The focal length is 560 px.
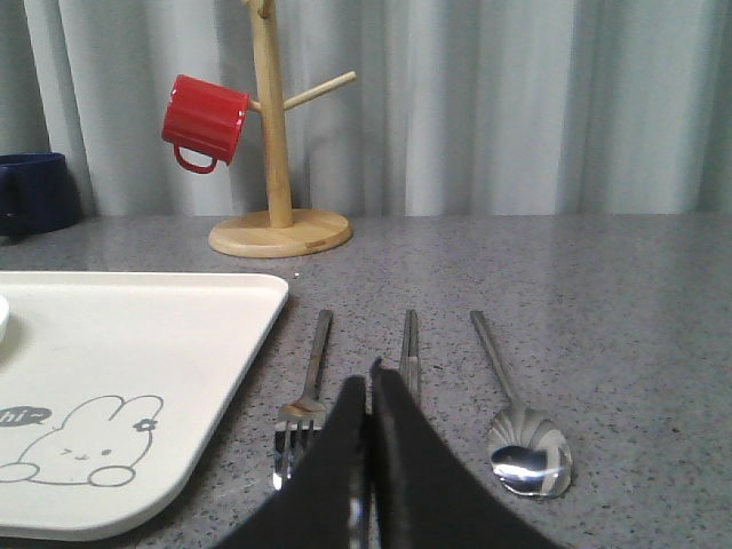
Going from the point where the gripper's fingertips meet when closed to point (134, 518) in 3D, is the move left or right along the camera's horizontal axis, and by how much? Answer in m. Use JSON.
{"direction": "left", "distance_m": 0.091}

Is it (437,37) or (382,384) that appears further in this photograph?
(437,37)

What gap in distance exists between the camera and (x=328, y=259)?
20.88 inches

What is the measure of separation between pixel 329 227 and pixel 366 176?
11.6 cm

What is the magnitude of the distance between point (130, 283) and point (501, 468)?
340 millimetres

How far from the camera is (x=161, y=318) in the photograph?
41.2 cm

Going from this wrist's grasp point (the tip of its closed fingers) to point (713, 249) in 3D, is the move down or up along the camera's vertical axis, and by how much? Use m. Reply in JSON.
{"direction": "up", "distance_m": 0.043}

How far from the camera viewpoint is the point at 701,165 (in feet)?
2.087

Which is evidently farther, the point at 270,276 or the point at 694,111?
the point at 694,111

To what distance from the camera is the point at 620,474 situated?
25.3 centimetres

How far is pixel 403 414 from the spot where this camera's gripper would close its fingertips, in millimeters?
24

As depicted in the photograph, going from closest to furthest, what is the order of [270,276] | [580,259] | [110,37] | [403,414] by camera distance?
[403,414]
[270,276]
[580,259]
[110,37]

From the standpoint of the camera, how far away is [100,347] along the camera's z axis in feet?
1.222

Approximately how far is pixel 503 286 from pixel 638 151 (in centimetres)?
30.0

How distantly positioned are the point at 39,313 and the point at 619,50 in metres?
0.607

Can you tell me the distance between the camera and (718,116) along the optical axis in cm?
62.0

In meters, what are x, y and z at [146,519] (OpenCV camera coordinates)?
(-0.084, 0.101, 0.223)

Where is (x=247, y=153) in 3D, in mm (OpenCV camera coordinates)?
(-137, -129, 675)

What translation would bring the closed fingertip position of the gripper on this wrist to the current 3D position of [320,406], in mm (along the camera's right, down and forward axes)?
(-24, 40, 162)

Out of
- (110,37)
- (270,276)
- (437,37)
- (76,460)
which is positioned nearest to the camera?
(76,460)

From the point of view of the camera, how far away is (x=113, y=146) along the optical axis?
2.244ft

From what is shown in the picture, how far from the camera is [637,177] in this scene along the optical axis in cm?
64.6

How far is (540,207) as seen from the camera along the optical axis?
0.661 meters

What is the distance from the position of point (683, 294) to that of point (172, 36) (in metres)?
0.574

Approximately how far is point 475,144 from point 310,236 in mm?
229

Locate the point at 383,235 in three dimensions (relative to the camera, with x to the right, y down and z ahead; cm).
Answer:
(2.3, -2.8, 60.1)
